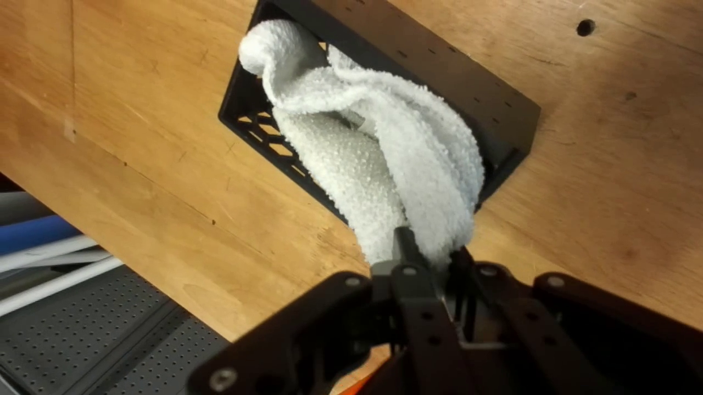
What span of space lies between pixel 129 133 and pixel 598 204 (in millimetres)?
459

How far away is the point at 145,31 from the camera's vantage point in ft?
1.285

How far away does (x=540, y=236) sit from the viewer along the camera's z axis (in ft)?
0.967

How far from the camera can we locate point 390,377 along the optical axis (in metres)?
0.086

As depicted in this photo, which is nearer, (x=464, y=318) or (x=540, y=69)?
(x=464, y=318)

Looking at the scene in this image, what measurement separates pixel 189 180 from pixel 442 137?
1.143 feet

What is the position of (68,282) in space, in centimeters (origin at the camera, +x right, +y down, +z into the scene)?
(-67.9, 19.9, 96.3)

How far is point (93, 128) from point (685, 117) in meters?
0.557

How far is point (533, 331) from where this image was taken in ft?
0.301

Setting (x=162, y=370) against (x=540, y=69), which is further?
(x=162, y=370)

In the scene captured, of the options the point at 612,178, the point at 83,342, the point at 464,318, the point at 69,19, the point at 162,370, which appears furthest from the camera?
the point at 162,370

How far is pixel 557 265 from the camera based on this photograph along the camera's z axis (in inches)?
11.67

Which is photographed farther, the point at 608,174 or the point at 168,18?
the point at 168,18

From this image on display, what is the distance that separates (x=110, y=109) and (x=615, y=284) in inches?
20.18

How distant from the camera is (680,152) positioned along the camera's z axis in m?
0.242

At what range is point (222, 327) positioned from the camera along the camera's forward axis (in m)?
0.494

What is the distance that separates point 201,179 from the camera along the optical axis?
427 millimetres

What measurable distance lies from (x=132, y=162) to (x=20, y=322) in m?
0.756

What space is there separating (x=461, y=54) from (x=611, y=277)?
0.616ft

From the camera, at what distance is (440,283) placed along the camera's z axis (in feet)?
0.479

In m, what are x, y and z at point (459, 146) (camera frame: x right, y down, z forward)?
(0.042, -0.021, 0.158)

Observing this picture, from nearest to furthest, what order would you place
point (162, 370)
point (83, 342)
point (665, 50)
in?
point (665, 50), point (83, 342), point (162, 370)

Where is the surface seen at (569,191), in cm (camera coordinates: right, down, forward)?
(14.9, -0.6, 27.6)
